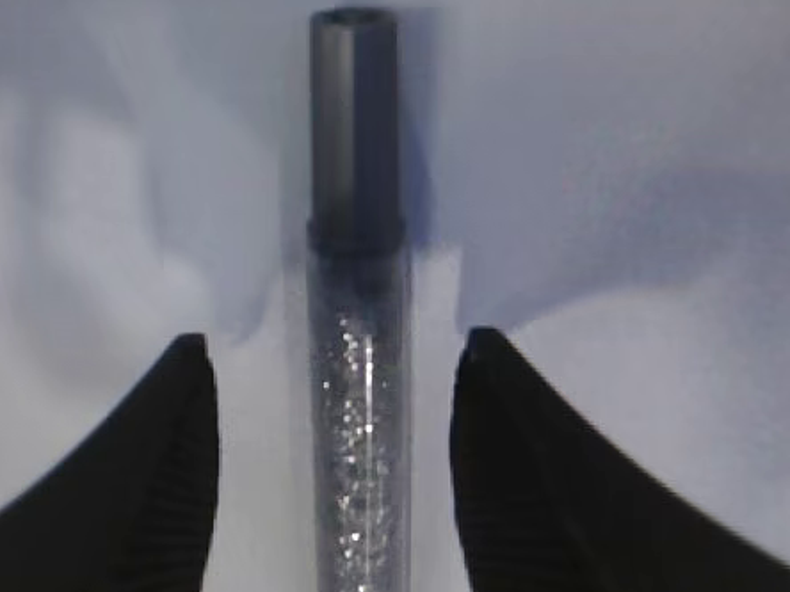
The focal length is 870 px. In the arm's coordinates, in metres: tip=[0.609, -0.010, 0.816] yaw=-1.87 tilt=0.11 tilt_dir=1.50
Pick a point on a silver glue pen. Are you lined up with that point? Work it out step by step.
Silver glue pen: at (360, 264)
Going straight down, the gripper lands at: (331, 342)
Offset right in the image: about 0.004 m
Offset up in the image: about 0.012 m
Image right, in the arm's axes = (cos(yaw), sin(yaw)) = (cos(-1.87), sin(-1.87)) = (-0.295, -0.956)
Image up, in the arm's axes = (-sin(yaw), cos(yaw)) = (0.956, -0.295)
Move = offset right * image right + offset up * image up = 0.004 * (-0.295, -0.956) + 0.012 * (0.956, -0.295) = (0.010, -0.007) m
New position = tip + move = (0.609, -0.010) + (0.010, -0.007) = (0.619, -0.017) m
Distance to move = sqrt(0.010^2 + (-0.007)^2) = 0.012 m
Lined up (within 0.02 m)? 0.012 < 0.02, so yes
